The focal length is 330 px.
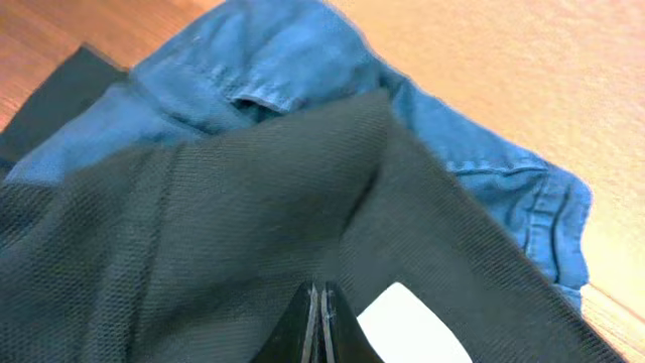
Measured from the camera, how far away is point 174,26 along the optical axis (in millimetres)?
275

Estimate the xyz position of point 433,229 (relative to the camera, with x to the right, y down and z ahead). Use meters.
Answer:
(0.047, 0.020, 0.139)

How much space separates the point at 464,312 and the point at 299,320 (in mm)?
92

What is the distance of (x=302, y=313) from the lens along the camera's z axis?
73mm

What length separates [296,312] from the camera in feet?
0.240

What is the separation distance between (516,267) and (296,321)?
0.107 m

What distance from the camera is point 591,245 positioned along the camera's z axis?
0.267 meters

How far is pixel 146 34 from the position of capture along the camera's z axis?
26.0 centimetres

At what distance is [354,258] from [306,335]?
7.3 centimetres

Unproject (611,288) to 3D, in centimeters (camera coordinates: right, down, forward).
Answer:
(23.8, 8.8, 26.8)

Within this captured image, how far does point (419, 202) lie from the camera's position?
140mm

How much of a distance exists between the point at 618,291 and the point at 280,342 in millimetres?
331

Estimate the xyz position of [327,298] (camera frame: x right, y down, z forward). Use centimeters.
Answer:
(0.1, 2.9, 8.1)

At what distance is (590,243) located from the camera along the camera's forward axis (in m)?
0.267

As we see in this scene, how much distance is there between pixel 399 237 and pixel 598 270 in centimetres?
24.0

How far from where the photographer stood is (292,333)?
6.5cm

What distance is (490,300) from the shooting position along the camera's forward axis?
134mm
